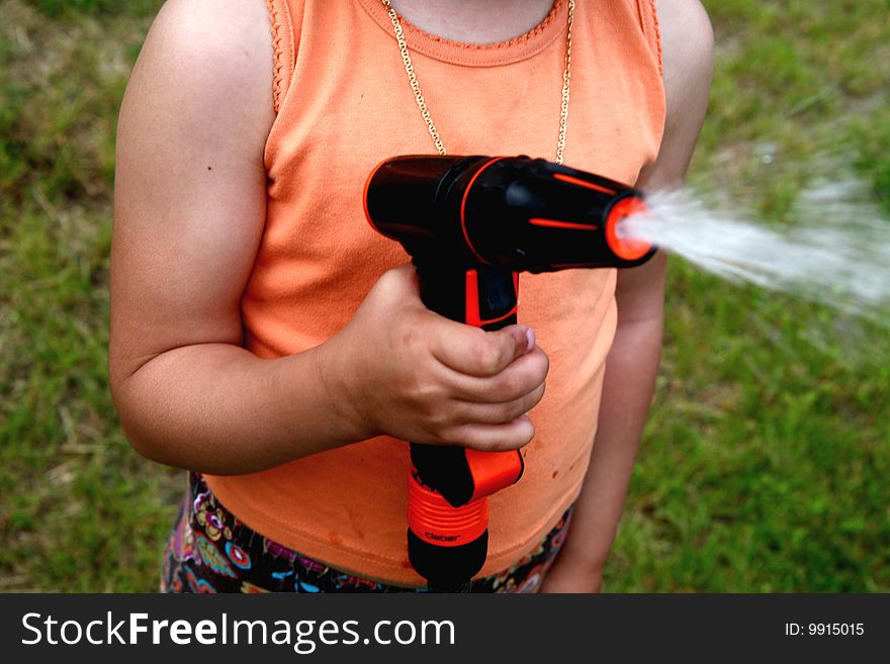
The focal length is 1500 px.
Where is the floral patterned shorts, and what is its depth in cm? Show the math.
Location: (288, 570)
Edges: (164, 552), (543, 573)
Apparent size = √((543 - 164)² + (573 - 552)²) = 380 px
Real size ≈ 23.9 cm
Depth = focal length · real size / apparent size = 1500 · 23.9 / 380 = 94.3 cm
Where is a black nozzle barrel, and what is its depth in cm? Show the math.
Location: (505, 212)
Edges: (365, 196), (650, 243)
Apparent size = √((650 - 365)² + (243 - 196)²) = 289 px
Real size ≈ 13.1 cm
Depth = focal length · real size / apparent size = 1500 · 13.1 / 289 = 68.0 cm
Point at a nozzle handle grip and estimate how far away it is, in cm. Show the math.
Location: (490, 315)
Edges: (465, 503), (469, 267)
Apparent size = √((469 - 465)² + (503 - 267)²) = 236 px
Real size ≈ 11.6 cm
Depth = focal length · real size / apparent size = 1500 · 11.6 / 236 = 73.7 cm
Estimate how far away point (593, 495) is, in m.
1.049
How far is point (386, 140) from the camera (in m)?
0.792
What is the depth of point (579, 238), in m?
0.660
